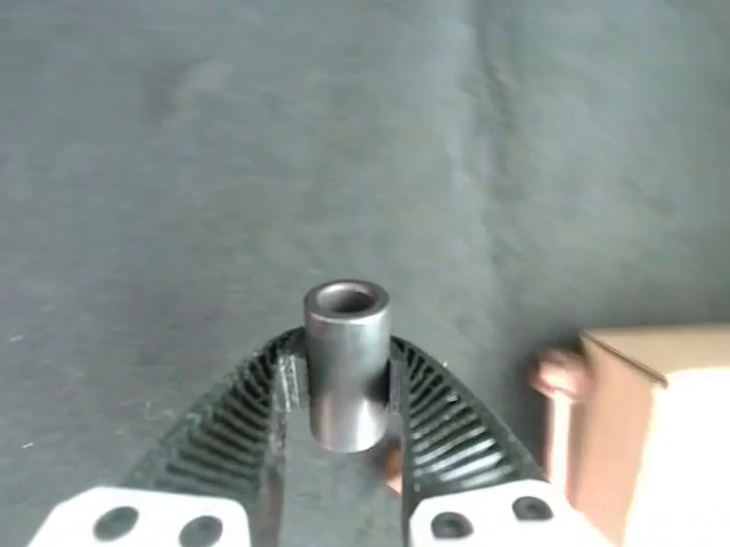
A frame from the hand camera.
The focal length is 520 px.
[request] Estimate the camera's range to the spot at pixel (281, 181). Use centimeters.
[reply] roughly 17.7 centimeters
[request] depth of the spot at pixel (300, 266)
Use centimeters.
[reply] roughly 18.4 centimeters
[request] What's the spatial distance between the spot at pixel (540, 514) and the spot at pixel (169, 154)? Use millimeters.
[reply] roughly 146 millimeters
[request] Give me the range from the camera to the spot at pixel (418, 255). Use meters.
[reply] roughly 0.193 meters
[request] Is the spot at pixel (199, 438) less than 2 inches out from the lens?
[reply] no
